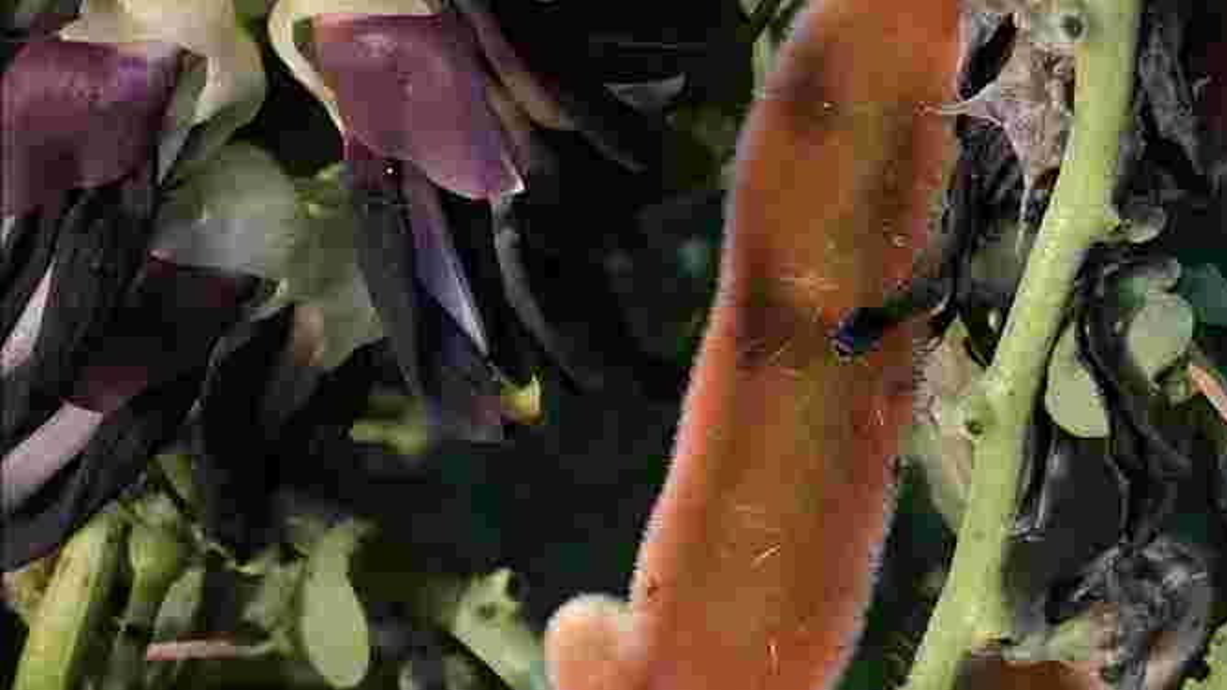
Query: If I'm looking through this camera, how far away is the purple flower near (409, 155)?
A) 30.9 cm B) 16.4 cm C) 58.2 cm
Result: A
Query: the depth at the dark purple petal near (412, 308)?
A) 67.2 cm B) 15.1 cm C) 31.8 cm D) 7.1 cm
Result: C
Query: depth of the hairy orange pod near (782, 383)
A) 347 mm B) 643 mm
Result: A
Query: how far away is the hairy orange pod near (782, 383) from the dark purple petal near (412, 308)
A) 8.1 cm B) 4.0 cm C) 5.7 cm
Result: B
